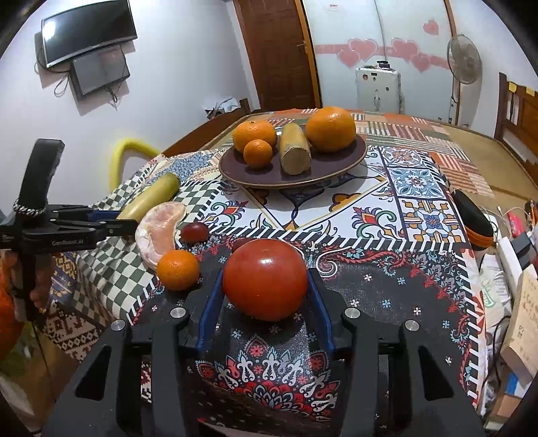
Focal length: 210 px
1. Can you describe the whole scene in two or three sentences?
In a room with white walls and a brown door, a table with a busy mix of patterns holds several pieces of real-looking or toy produce, some of them on a dark round plate. In the foreground a black gripper holds a round reddish-orange item, while another black gripper at the left is by a long yellow-green one. A fan and pink heart decorations can be seen at the back, and screens are mounted on the left wall.
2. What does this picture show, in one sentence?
A black gripper holds a round reddish-orange fruit or vegetable above a patterned tabletop, with more produce lying on the table and on a dark round plate.
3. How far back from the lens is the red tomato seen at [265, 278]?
The camera is 9.7 centimetres from the red tomato seen at [265, 278].
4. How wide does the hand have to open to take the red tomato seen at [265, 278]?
Somewhere near 4.6 centimetres.
